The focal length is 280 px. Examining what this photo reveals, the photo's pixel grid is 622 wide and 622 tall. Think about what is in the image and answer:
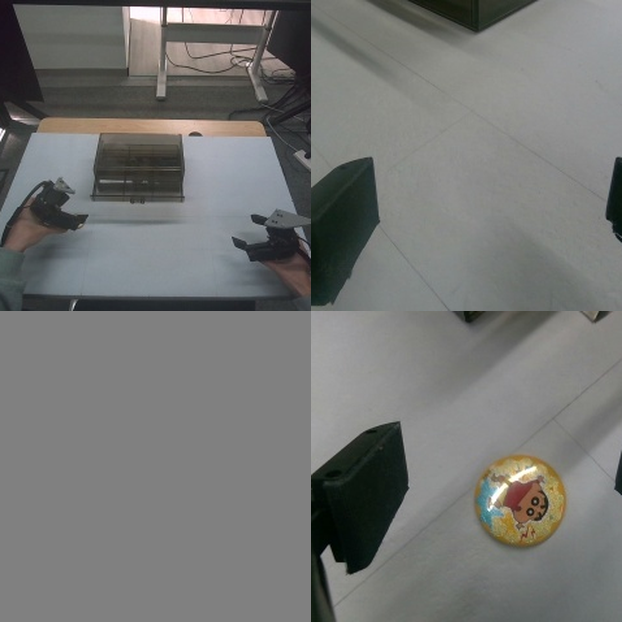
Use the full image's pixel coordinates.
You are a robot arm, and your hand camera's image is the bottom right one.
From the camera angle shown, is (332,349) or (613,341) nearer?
(613,341)

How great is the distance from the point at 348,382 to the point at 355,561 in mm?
118

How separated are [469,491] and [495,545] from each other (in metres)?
0.029

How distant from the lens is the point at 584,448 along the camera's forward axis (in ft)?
0.456

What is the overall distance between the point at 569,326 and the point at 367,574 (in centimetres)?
16.9

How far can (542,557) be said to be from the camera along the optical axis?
0.131m

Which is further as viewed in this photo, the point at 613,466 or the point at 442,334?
the point at 442,334

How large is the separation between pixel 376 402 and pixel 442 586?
103 millimetres

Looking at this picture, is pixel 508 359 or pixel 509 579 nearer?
pixel 509 579

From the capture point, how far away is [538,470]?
0.135 m

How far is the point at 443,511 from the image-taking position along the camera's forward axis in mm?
142

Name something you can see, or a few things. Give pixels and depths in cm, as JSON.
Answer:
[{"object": "badge", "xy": [520, 500], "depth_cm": 13.3}]

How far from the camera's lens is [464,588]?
0.437 feet

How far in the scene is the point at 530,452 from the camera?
14.2cm

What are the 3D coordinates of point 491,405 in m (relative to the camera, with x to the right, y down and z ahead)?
(0.014, -0.033, 0.150)

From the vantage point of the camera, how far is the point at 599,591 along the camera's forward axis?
0.125m

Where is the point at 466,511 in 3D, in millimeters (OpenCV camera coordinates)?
(0, 22, 141)

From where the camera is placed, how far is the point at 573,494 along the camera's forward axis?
13.5cm
